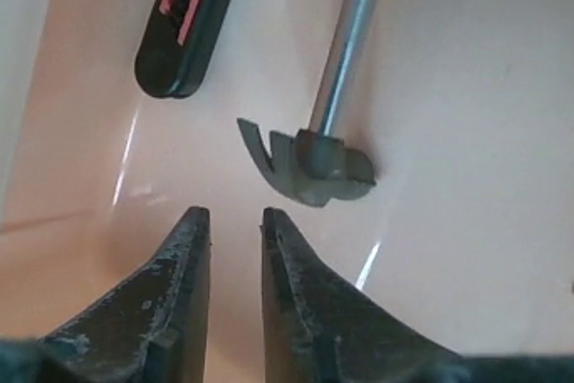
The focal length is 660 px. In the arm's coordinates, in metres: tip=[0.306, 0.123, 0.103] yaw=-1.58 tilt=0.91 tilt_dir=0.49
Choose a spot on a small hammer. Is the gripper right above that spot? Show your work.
Small hammer: at (313, 168)
Going straight down, the gripper lands at: (334, 179)
Gap right in the picture: about -0.003 m
Gap up in the picture: about 0.004 m
Picture right, in the arm's axes = (cos(yaw), sin(yaw)) = (cos(-1.58), sin(-1.58)) = (-0.009, -1.000)
Picture up, in the arm's axes = (-sin(yaw), cos(yaw)) = (1.000, -0.009)
Move = gap right * picture right + gap up * picture up = -0.003 * (-0.009, -1.000) + 0.004 * (1.000, -0.009) = (0.004, 0.003) m
Goal = tip + move = (0.306, 0.123) + (0.004, 0.003) = (0.310, 0.126) m
Length of the move = sqrt(0.004^2 + 0.003^2) = 0.005 m
Lined up (within 0.02 m)? 0.005 < 0.02, so yes
